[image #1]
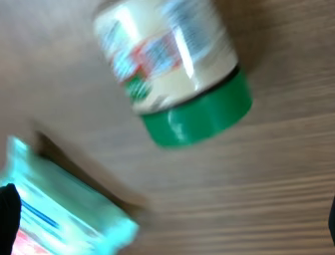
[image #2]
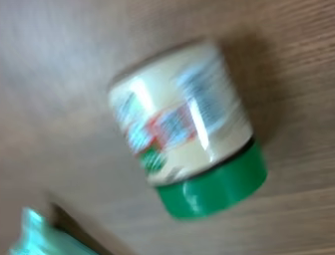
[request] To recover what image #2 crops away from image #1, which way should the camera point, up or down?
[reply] down
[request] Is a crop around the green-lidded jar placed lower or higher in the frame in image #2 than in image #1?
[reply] lower
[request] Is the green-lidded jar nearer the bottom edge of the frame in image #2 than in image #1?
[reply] yes
